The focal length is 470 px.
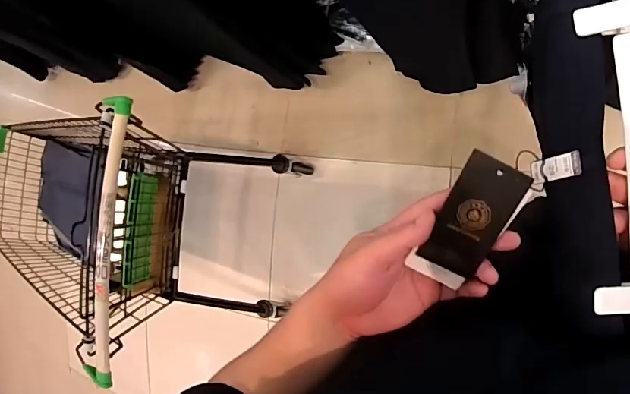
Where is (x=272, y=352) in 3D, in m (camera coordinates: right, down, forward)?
(-0.044, 0.140, 0.409)

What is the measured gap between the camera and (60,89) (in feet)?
7.047

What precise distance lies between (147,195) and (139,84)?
1048 mm

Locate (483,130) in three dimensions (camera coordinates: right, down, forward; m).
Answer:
(0.578, -0.227, 1.527)

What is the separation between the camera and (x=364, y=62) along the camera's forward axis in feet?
5.234

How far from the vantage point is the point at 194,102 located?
74.48 inches

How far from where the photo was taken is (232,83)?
5.940ft

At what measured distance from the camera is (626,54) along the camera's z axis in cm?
29.5

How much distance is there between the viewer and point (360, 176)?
1.678 metres

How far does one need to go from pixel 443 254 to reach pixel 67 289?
114.5cm

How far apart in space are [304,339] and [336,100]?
136.7cm

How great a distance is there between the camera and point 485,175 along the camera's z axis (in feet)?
1.047

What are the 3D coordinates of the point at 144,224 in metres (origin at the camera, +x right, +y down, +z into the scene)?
(-0.448, 0.085, 1.161)

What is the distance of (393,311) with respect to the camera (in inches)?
15.24

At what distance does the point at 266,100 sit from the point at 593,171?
155.1cm

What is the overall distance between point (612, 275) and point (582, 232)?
5.2 cm

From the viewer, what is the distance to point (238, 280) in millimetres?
1767
